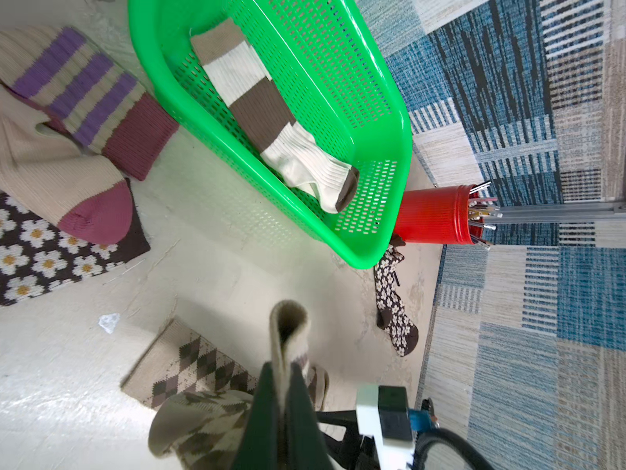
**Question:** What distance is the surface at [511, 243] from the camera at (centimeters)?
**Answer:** About 77.6 centimeters.

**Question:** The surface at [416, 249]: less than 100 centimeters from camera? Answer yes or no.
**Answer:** yes

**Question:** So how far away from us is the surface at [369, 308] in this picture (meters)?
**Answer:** Estimated at 0.534 meters.

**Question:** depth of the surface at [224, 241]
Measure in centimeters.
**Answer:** About 30.7 centimeters.

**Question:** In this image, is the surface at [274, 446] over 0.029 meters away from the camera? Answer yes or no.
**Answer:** yes

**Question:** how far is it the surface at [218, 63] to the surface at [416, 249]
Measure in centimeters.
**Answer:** Somewhere around 58.6 centimeters.

